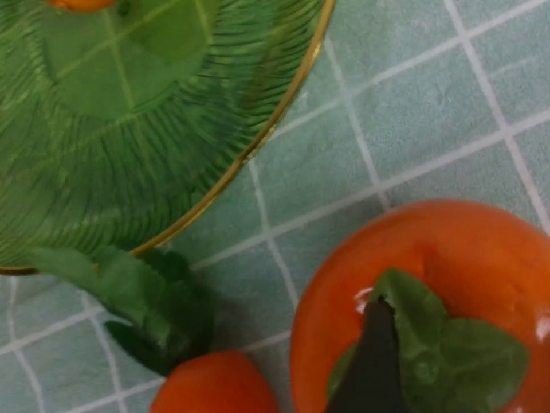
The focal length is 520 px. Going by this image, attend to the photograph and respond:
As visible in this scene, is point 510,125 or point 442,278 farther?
point 510,125

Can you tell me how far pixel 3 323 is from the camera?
0.274 metres

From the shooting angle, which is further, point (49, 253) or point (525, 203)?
point (49, 253)

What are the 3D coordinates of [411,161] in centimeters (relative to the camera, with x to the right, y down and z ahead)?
(5.0, -1.7, 18.8)

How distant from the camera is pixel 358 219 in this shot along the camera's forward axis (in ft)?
0.638

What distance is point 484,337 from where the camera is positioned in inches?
4.67

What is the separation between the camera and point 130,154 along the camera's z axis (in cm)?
24.4

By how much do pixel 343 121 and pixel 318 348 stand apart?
0.311 feet

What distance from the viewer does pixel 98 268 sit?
185 mm

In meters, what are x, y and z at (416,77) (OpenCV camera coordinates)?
(0.053, -0.048, 0.191)

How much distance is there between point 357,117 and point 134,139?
0.345 ft

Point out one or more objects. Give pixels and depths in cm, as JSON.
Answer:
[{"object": "persimmon", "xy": [476, 253], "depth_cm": 12.5}]

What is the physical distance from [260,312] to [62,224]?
0.335ft

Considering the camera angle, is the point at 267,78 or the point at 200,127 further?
the point at 200,127

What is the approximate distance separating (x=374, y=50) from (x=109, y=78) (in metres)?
0.131

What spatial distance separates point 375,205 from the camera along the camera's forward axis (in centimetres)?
19.2

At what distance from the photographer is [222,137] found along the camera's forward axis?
8.51 inches

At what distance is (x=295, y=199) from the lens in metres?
0.207
